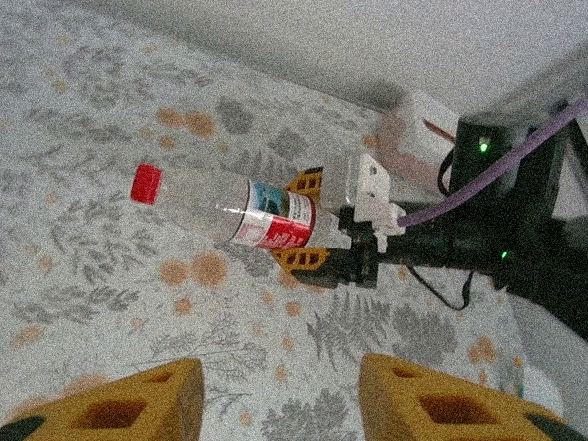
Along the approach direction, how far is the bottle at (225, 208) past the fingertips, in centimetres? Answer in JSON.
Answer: {"value_cm": 21.3}
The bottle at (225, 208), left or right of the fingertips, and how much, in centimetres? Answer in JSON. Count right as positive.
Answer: {"right_cm": -4.3}
